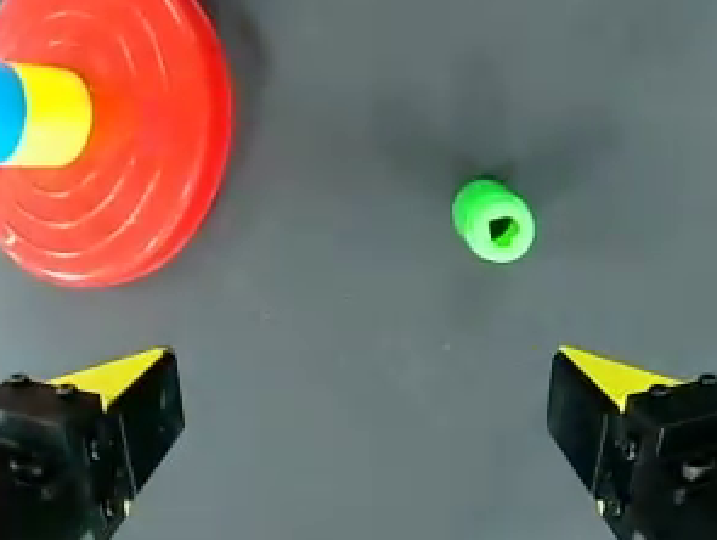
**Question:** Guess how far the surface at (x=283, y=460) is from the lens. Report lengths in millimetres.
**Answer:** Roughly 270 mm

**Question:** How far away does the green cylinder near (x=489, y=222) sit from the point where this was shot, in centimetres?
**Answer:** Roughly 17.9 cm

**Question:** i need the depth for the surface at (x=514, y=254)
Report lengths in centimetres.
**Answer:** Roughly 17.3 cm

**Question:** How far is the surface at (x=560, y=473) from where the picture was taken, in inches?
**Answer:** Roughly 9.9 in

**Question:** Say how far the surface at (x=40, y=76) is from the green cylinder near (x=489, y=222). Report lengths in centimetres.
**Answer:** Roughly 19.3 cm

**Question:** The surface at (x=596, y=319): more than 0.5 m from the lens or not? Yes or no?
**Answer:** No

